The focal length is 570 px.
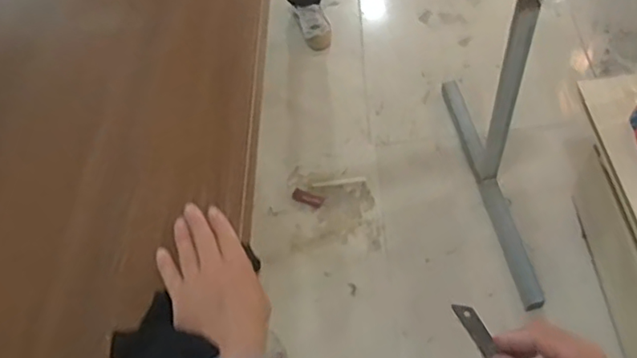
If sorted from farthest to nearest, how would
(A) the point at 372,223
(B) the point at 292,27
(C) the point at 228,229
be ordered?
(B) the point at 292,27, (A) the point at 372,223, (C) the point at 228,229

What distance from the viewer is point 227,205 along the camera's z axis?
66.0 cm

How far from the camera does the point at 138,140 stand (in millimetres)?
744

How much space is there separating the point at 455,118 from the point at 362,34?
0.547 meters

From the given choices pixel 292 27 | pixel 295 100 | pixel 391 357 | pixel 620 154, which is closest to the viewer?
pixel 620 154

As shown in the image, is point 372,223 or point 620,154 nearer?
point 620,154

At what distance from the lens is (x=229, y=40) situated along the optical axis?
80.5 cm

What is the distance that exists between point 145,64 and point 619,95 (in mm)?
1158

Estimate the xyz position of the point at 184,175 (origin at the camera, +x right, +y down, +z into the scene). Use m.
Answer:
(-0.148, -0.006, 0.692)

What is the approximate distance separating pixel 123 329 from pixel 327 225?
1165 mm

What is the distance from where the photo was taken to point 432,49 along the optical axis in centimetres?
203.5

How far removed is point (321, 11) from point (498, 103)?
1.002 metres

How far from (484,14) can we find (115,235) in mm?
1780

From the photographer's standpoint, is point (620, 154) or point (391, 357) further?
point (391, 357)

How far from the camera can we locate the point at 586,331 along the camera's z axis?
1.436 meters

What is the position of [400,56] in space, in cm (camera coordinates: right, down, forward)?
(30.8, -45.8, 209.7)

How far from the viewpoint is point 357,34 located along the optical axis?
2.143m

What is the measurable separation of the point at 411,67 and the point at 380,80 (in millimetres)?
123

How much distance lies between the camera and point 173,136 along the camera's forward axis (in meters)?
0.731

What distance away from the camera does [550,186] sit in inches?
64.81

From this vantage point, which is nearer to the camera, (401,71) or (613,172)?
(613,172)

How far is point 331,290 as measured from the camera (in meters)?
1.631

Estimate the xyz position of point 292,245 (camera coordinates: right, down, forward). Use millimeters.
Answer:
(-66, 185, 1696)
